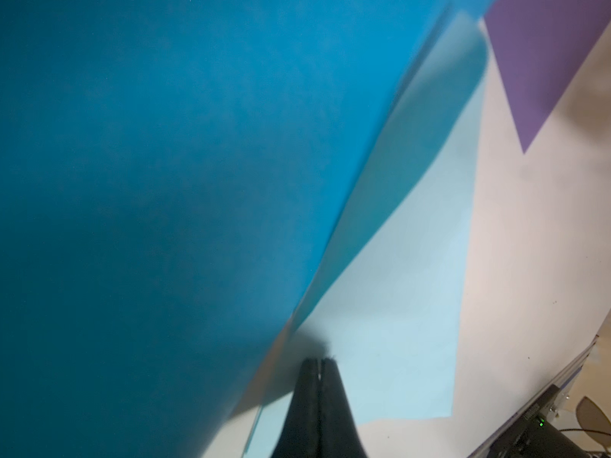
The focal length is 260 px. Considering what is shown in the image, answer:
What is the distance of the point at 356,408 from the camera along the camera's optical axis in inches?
4.98

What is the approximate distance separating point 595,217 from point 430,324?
203mm

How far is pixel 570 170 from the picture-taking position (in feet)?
0.485

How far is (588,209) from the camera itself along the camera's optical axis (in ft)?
0.617

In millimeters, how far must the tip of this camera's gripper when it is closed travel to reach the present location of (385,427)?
89

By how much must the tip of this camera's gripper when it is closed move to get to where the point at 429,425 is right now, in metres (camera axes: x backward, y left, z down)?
(-0.085, -0.084, 0.083)

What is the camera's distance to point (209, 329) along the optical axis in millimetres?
75

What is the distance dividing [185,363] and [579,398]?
33.80 inches

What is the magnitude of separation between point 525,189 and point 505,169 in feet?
0.095

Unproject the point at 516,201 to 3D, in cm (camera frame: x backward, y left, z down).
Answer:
(-12.8, -11.0, -1.4)

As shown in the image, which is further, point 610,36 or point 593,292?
point 593,292

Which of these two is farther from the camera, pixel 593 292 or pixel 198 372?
pixel 593 292

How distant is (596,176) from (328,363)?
233 mm

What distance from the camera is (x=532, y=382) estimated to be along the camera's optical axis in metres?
0.313

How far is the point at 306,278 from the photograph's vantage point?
0.086 meters

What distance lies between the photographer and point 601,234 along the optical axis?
23.1 centimetres

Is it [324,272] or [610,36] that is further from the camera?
[610,36]

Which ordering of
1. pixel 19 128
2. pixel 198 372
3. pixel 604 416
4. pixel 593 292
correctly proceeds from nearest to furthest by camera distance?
pixel 19 128, pixel 198 372, pixel 593 292, pixel 604 416

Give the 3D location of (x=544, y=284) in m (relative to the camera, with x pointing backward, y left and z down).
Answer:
(-0.197, -0.195, 0.042)

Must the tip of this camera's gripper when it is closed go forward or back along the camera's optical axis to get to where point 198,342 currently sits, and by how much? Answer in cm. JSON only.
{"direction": "back", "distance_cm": 2.1}

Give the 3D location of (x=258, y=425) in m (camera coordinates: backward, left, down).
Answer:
(-0.097, 0.017, 0.068)

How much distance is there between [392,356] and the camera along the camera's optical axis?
0.125m

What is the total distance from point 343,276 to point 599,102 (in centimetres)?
18.1

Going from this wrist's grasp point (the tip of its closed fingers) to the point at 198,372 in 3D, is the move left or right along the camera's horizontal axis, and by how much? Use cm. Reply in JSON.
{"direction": "left", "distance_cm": 3.7}

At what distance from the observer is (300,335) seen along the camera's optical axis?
0.093m

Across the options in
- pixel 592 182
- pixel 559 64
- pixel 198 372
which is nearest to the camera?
pixel 198 372

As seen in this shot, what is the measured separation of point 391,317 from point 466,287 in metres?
0.053
